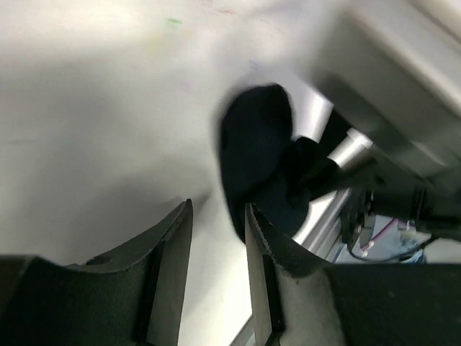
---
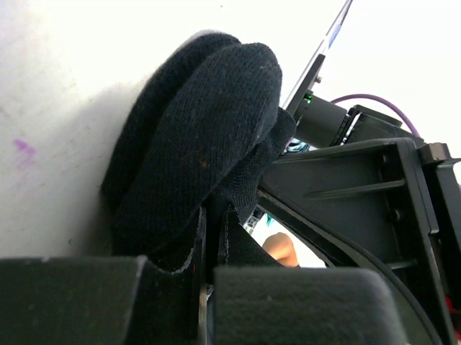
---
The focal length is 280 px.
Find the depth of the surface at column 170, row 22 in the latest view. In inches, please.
About 2.5 inches
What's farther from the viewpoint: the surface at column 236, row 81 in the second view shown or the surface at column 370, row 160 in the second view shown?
The surface at column 370, row 160 in the second view shown
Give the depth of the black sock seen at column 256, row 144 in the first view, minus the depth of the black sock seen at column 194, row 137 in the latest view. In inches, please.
4.1 inches
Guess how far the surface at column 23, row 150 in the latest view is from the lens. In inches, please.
About 1.7 inches
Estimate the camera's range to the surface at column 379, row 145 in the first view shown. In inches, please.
About 4.6 inches
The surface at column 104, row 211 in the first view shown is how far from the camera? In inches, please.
About 4.9 inches
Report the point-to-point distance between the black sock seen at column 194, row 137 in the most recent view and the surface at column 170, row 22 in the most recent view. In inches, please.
About 1.3 inches
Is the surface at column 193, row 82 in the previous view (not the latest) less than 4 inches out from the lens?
No
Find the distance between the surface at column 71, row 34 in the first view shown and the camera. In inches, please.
About 4.2 inches
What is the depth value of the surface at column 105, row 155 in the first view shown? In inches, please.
About 4.8 inches
